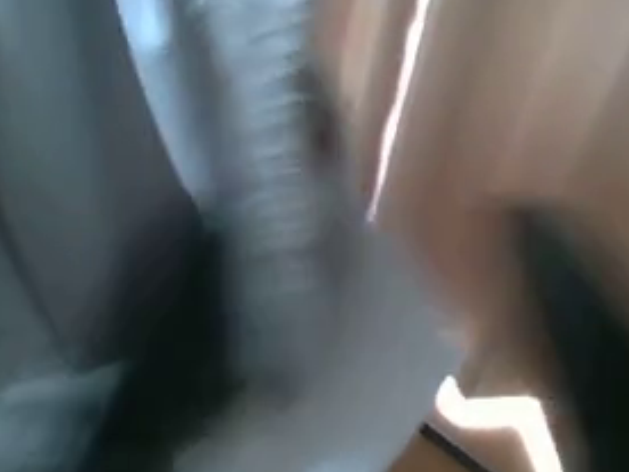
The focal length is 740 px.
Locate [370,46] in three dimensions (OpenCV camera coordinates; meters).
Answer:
(0.060, -0.203, 0.796)

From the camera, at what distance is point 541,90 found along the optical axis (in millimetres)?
707

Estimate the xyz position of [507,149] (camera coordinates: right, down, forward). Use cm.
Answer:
(20.4, -9.2, 78.5)

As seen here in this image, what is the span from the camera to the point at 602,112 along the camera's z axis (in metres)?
0.68

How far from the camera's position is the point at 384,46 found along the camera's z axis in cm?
78.6

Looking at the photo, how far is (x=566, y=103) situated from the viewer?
0.70 metres

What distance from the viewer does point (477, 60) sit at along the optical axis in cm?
72.6

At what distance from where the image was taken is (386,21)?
29.83 inches

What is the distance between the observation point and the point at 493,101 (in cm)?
75.0

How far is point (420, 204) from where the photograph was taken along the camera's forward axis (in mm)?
934

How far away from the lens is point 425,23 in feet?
2.40
